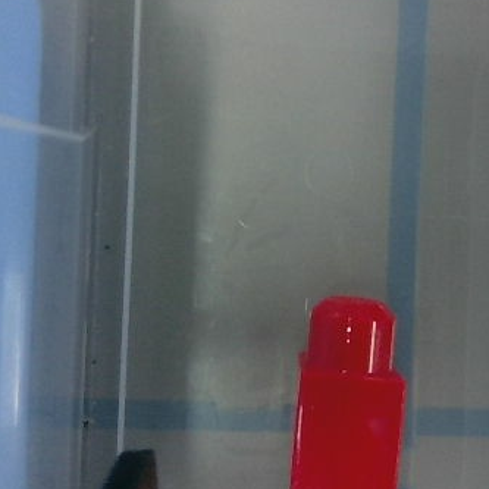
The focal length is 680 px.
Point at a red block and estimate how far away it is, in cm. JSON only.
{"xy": [347, 411], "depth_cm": 19.2}
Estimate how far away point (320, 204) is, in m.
0.229
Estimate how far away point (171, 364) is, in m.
0.227
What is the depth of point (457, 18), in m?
0.230
